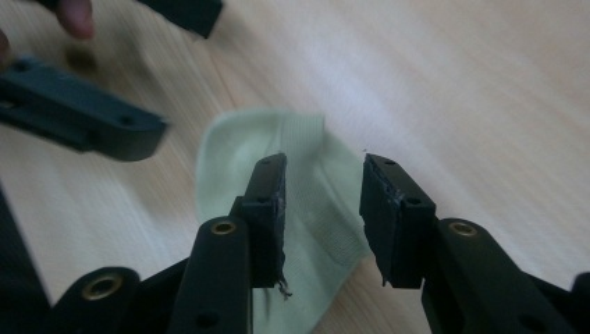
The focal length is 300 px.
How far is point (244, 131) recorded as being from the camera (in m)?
0.137

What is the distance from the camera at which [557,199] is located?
141 mm

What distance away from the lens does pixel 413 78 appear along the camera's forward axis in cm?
16.3

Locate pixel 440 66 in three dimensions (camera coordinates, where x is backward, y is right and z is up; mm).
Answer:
(-165, 80, 55)

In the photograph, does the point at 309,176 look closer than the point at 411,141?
Yes

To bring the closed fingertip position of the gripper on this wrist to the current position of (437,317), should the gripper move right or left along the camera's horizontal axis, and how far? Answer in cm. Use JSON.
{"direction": "right", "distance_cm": 2.1}

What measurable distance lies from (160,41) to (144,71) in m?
0.022

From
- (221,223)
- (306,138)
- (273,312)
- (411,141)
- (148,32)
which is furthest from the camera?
(148,32)

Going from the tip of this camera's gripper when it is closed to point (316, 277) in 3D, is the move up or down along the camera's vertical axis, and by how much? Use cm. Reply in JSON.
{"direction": "down", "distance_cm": 3.4}

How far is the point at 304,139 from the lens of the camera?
0.129m

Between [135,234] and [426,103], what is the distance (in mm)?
159

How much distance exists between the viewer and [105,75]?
169 mm

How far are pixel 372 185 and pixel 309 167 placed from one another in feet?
0.136

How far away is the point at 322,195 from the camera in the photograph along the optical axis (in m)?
0.122

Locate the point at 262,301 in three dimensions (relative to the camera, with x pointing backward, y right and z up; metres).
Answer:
(-0.111, -0.012, -0.050)

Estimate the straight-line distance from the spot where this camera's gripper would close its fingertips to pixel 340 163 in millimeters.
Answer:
26

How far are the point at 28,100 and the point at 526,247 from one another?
19.1cm

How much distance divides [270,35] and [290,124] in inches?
2.76

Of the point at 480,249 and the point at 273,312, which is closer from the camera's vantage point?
the point at 480,249

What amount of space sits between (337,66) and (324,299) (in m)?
0.119

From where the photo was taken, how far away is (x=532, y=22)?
0.561ft

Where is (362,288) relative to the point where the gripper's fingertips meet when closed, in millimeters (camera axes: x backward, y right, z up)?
(-18, 20, -46)

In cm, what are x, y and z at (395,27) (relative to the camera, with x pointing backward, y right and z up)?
(-17.3, 5.8, 8.0)

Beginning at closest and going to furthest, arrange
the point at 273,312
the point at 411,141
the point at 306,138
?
the point at 273,312 < the point at 306,138 < the point at 411,141

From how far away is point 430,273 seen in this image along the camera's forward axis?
6.8 centimetres

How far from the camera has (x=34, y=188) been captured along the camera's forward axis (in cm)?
14.9

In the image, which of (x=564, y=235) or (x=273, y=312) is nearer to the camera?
(x=273, y=312)
